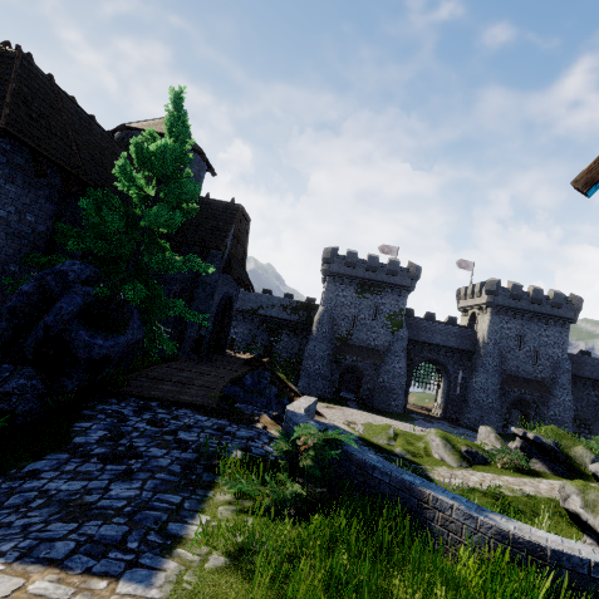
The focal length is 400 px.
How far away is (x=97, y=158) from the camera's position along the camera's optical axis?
15.1 meters

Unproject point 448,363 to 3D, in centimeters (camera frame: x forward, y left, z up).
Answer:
(4927, -1879, -792)

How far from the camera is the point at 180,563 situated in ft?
15.1

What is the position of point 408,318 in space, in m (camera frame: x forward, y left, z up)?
(49.44, -13.82, -2.29)

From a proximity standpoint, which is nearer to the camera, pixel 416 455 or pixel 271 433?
pixel 271 433

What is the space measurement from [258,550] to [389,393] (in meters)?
42.6

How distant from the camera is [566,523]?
13061 millimetres

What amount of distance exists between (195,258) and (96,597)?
1027 cm

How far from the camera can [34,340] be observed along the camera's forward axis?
939 centimetres

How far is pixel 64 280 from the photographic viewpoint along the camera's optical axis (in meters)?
10.5

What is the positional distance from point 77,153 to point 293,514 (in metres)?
12.9

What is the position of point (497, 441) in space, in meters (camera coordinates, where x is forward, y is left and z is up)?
(20.04, -10.09, -7.14)

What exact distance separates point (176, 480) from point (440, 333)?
46.8 meters

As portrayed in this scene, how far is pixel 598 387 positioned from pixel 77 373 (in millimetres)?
55697

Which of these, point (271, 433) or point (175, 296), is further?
point (175, 296)

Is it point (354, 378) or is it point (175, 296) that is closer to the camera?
point (175, 296)

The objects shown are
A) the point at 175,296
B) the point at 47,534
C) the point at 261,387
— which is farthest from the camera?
the point at 175,296

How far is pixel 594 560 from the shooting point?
15.3ft

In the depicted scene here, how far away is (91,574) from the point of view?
4171 mm

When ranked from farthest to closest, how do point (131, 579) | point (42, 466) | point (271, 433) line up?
point (271, 433) → point (42, 466) → point (131, 579)

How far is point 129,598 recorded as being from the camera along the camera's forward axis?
12.9 feet

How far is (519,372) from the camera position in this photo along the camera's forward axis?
45624 millimetres

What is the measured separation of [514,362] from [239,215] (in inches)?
1510
